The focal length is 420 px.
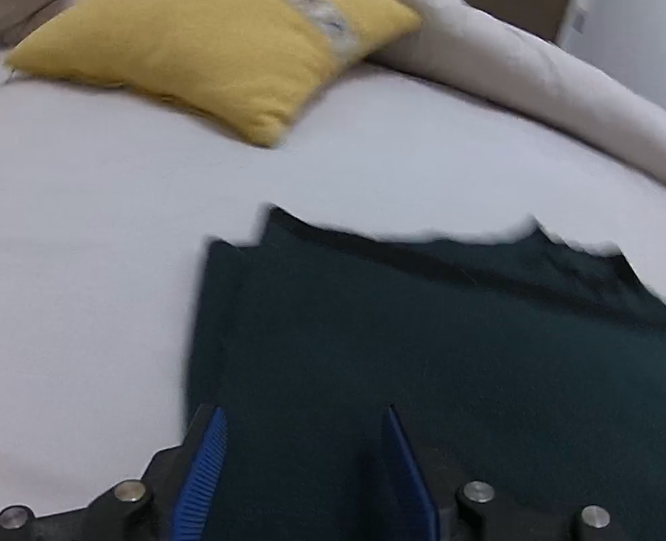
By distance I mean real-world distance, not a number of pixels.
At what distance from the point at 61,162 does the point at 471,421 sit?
31.8 cm

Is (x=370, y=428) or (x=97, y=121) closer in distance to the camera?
(x=370, y=428)

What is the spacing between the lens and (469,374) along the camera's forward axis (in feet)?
0.579

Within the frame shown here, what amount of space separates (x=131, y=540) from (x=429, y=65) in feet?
2.234

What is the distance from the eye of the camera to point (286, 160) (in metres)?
0.315

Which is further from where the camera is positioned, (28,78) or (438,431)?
(28,78)

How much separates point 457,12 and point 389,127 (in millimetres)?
314

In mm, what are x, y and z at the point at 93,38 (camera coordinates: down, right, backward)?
(-265, -256, -348)

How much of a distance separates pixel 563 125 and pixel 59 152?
2.335 feet

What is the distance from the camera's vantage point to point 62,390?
139mm

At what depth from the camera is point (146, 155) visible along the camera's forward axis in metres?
0.284

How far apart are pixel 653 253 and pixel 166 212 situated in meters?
0.490

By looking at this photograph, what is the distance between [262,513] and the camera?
10.6cm

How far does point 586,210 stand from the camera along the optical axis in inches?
15.45

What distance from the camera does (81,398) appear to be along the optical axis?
139 mm

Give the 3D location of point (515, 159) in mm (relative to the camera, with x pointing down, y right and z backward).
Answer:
(-132, 215, -440)

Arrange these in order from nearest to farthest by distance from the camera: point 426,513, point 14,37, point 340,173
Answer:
1. point 426,513
2. point 340,173
3. point 14,37

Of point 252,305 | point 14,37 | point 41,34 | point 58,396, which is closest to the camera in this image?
point 58,396

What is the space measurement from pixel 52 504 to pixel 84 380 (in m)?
0.056

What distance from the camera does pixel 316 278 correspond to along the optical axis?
0.202m

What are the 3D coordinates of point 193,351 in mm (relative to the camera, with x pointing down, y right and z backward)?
(33, -57, -160)

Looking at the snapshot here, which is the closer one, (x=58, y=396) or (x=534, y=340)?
(x=58, y=396)

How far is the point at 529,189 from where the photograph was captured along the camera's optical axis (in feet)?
1.257
